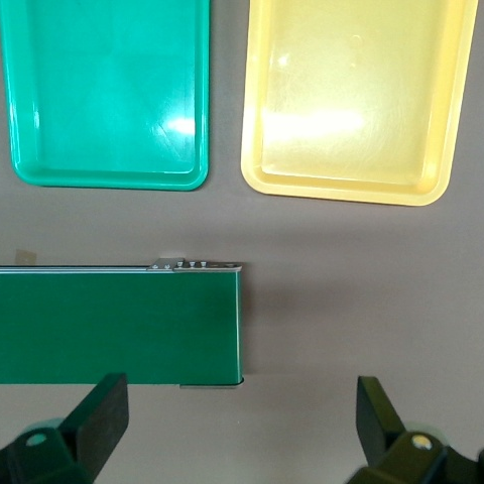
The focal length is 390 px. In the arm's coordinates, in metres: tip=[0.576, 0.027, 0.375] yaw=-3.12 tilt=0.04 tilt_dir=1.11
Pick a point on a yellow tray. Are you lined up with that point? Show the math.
Yellow tray: pixel (355, 101)
Going straight down, the gripper lands at: (266, 245)
Offset right in the image ≈ 0.118 m
Offset up in the image ≈ 0.187 m
Image right, in the arm's axes = (cos(yaw), sin(yaw)) = (cos(-3.12), sin(-3.12)) = (-1.000, -0.022)
Image up, in the arm's axes = (-sin(yaw), cos(yaw)) = (0.022, -1.000)
Move = offset right × image right + offset up × image up = 0.118 × (-1.000, -0.022) + 0.187 × (0.022, -1.000) = (-0.114, -0.190) m
Target = tip + move = (0.576, 0.027) + (-0.114, -0.190) = (0.462, -0.163) m
Distance to move = √((-0.114)² + (-0.190)²) = 0.222 m
Lined up (within 0.02 m)? 0.222 ≥ 0.02, so no
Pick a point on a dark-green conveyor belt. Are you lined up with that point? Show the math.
Dark-green conveyor belt: pixel (89, 323)
Going straight down, the gripper lands at: (266, 245)
Offset right in the image ≈ -0.222 m
Offset up in the image ≈ -0.084 m
Image right, in the arm's axes = (cos(yaw), sin(yaw)) = (cos(-3.12), sin(-3.12)) = (-1.000, -0.022)
Image up, in the arm's axes = (-sin(yaw), cos(yaw)) = (0.022, -1.000)
Move = offset right × image right + offset up × image up = -0.222 × (-1.000, -0.022) + (-0.084) × (0.022, -1.000) = (0.220, 0.089) m
Target = tip + move = (0.576, 0.027) + (0.220, 0.089) = (0.796, 0.116) m
Distance to move = √(0.220² + 0.089²) = 0.237 m
Lined up (within 0.02 m)? 0.237 ≥ 0.02, so no
